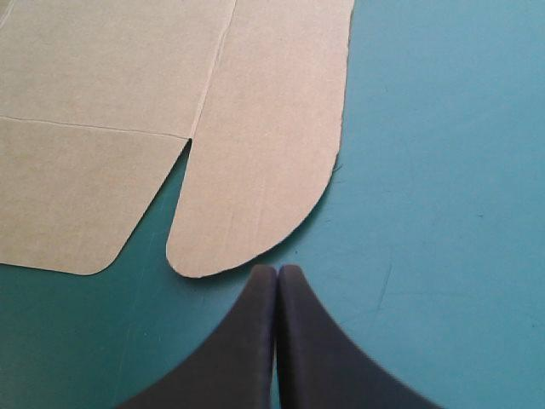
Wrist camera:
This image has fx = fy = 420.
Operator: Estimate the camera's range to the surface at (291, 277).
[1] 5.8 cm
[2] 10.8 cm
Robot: 2
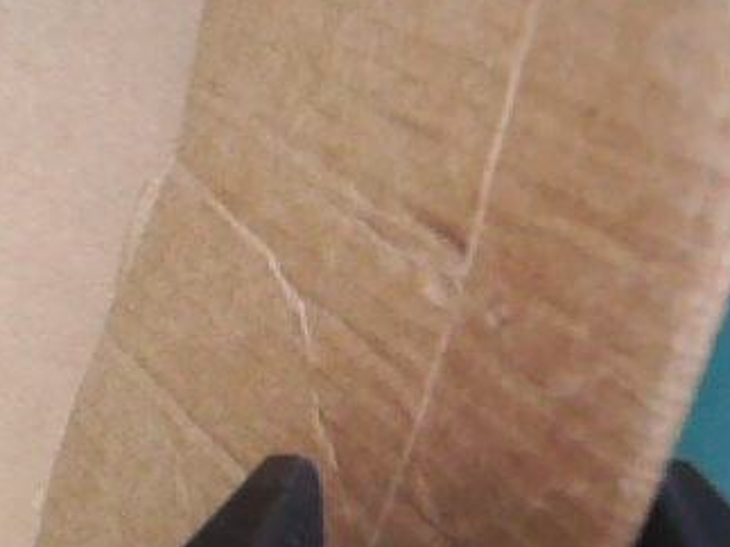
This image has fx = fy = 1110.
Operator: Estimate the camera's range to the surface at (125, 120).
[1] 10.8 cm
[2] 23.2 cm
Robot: 2
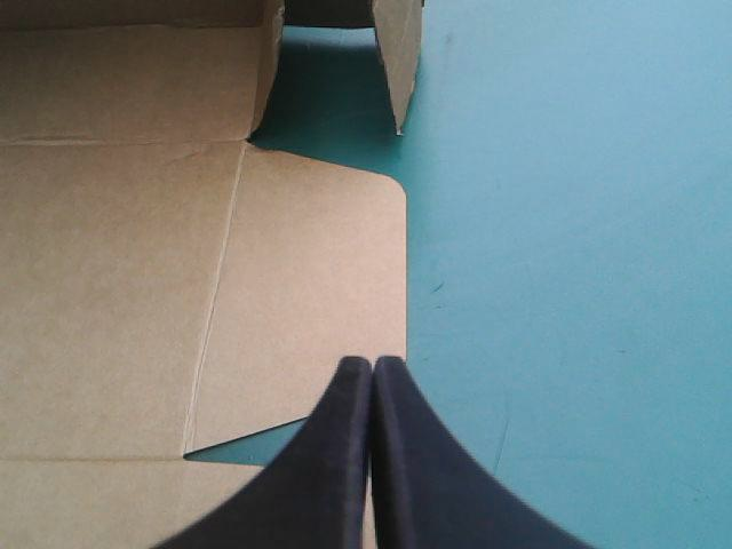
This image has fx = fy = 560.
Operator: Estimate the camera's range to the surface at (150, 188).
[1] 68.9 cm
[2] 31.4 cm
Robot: 2
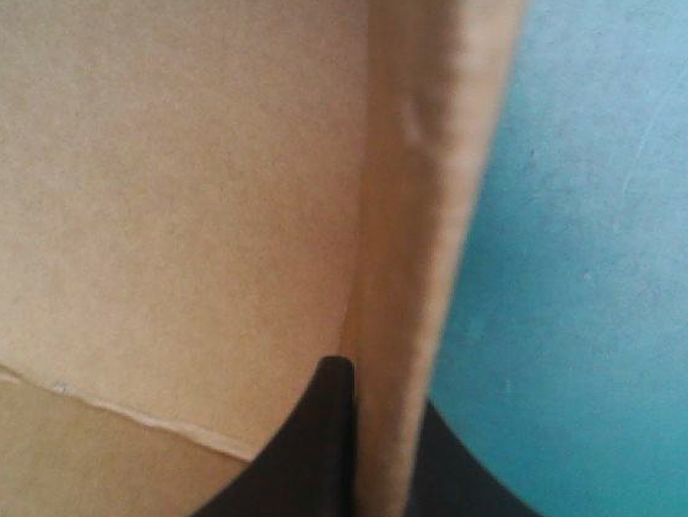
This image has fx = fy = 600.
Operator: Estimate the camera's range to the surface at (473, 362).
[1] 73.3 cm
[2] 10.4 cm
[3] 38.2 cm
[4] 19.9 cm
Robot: 4
